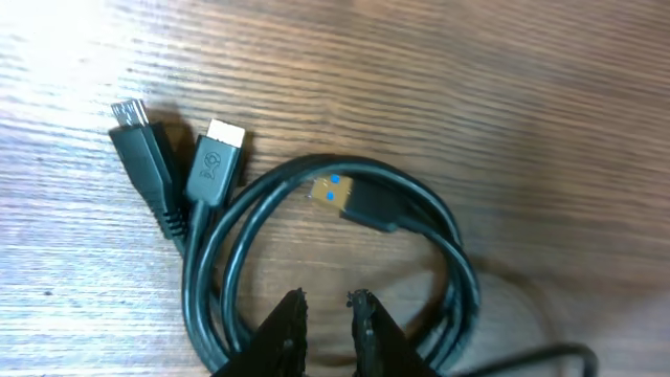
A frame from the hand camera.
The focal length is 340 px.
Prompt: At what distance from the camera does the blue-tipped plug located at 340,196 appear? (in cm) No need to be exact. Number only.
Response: 11

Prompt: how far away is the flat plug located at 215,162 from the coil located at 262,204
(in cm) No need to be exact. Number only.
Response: 2

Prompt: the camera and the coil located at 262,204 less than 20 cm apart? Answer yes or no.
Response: yes

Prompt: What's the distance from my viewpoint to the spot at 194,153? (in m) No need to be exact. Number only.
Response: 0.11

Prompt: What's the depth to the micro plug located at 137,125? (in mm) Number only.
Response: 96

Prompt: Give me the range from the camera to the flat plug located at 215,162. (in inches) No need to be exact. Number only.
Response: 4

